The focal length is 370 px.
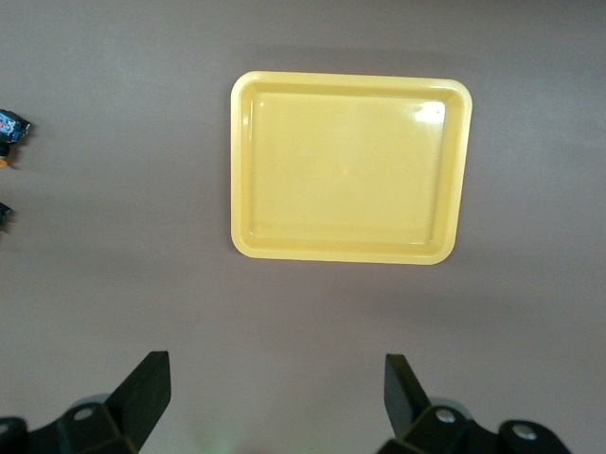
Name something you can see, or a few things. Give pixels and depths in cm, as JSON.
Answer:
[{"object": "yellow tray", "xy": [350, 79], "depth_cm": 49.6}]

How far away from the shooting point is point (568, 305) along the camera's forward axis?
0.589 m

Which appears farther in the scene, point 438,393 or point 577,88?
point 438,393

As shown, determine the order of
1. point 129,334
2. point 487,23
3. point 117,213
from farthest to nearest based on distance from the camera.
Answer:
point 129,334
point 117,213
point 487,23

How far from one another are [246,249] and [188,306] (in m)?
0.150

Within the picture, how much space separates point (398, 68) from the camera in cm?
51.7

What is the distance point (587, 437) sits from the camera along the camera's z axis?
2.097 feet

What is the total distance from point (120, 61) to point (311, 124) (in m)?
0.287

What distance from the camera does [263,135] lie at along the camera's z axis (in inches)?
21.21

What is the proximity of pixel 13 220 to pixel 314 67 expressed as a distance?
52.2cm

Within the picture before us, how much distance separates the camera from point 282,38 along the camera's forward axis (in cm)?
51.1

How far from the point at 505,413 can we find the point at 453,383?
0.113 m

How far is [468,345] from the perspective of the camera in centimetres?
60.6

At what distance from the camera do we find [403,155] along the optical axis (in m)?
0.543

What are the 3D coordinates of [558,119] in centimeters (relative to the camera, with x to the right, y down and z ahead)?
(36.9, -15.9, 52.9)

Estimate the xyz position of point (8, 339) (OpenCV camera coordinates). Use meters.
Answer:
(-0.501, 0.187, 0.614)

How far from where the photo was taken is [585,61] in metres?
0.513

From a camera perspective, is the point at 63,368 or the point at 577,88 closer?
the point at 577,88
